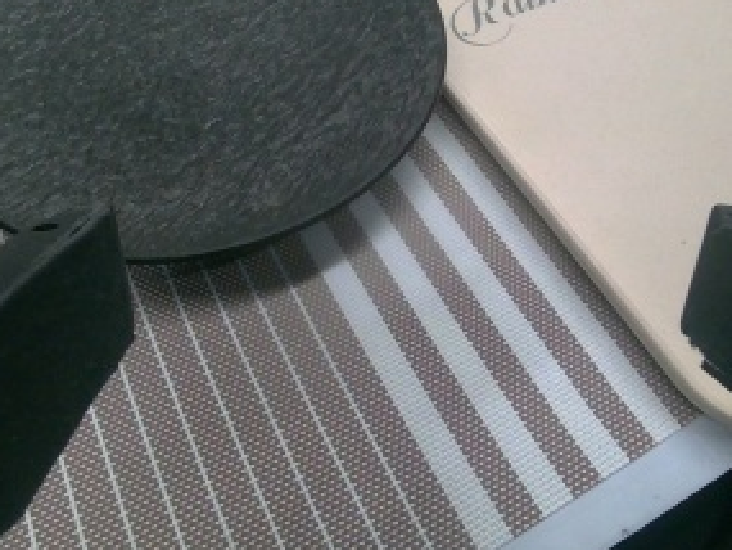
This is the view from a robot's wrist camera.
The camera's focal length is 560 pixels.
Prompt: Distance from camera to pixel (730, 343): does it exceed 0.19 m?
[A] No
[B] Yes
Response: A

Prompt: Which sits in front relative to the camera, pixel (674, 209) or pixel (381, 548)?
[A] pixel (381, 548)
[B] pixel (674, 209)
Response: A

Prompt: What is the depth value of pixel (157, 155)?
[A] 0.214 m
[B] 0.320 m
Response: A

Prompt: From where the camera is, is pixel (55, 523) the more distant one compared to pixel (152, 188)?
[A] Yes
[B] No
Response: B

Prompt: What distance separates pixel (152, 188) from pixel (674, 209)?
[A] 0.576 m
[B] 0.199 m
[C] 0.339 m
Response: B

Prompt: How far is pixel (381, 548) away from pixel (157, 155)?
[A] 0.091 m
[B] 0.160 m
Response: B

